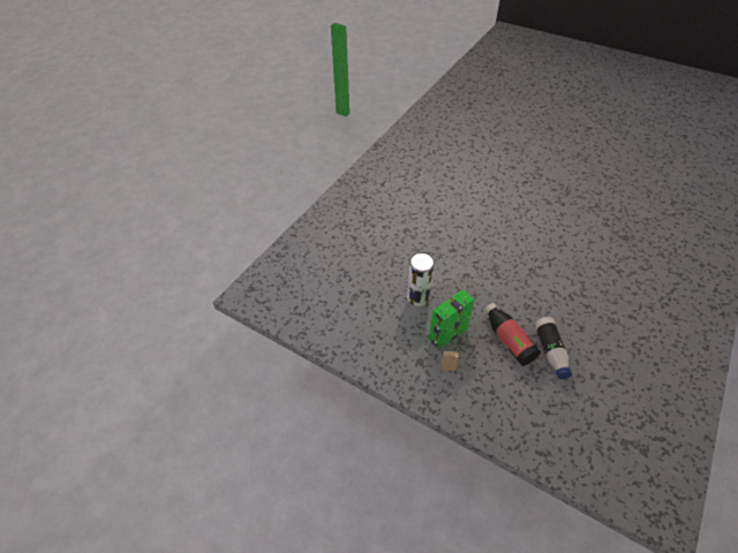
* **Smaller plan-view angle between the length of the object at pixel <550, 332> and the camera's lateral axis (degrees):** 85
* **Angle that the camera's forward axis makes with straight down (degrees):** 40
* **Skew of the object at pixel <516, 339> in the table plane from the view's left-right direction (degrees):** 63
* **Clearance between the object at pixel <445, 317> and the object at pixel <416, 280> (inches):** 3
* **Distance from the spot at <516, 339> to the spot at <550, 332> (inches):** 3
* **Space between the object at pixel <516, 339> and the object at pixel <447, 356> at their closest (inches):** 5
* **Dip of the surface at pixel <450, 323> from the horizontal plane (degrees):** 89
